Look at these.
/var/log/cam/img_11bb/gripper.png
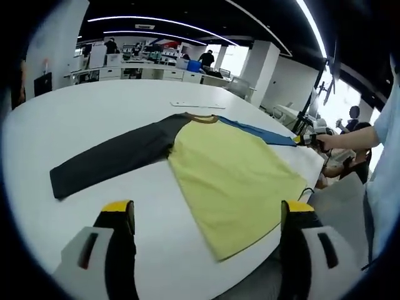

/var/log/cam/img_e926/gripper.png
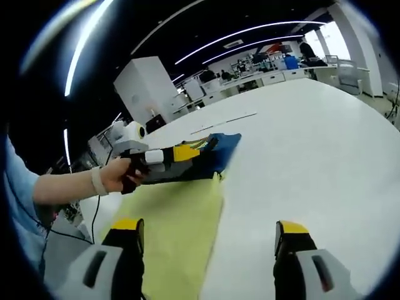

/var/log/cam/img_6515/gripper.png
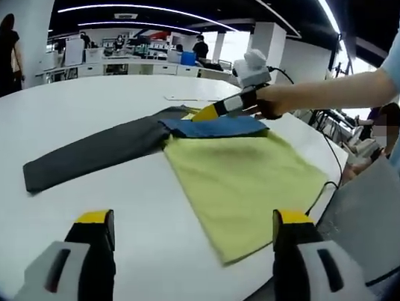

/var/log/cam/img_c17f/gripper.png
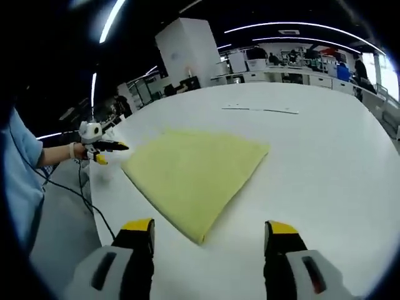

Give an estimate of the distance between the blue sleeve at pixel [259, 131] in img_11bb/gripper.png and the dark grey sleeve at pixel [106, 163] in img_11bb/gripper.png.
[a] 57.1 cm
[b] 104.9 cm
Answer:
a
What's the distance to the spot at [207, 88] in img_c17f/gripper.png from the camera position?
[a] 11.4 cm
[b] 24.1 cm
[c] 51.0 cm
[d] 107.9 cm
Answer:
d
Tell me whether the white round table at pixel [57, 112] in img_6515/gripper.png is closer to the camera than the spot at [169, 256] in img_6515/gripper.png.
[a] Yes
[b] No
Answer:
b
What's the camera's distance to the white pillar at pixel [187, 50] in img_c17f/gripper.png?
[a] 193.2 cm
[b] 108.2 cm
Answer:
a
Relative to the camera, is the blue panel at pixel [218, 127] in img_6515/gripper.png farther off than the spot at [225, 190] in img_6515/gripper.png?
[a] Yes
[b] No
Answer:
a
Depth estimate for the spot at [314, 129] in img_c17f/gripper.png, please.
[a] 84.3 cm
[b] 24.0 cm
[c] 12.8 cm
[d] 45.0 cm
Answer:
b
